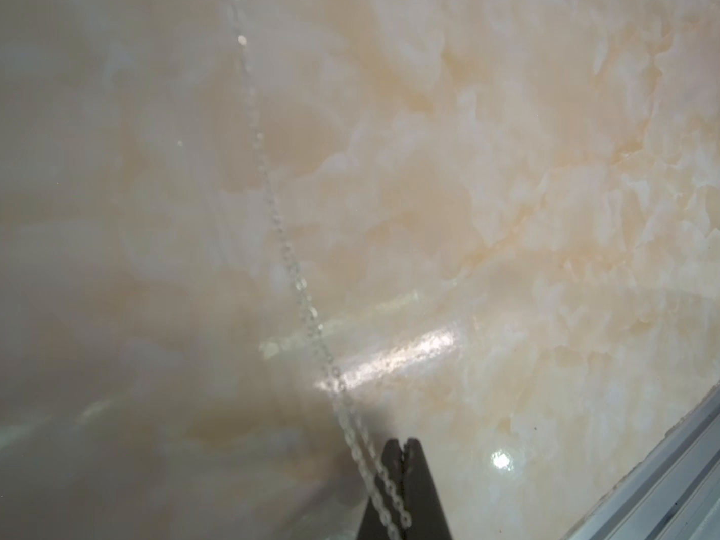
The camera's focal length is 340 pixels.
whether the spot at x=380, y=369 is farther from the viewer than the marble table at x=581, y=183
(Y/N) N
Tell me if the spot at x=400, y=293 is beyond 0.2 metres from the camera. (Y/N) N
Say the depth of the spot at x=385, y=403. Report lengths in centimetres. Maybe 10.0 centimetres.
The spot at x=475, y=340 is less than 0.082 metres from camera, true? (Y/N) N
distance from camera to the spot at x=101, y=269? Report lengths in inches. Roughly 3.0 inches from the viewpoint.
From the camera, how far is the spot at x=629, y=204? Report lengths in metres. I'd estimate 0.147 metres.
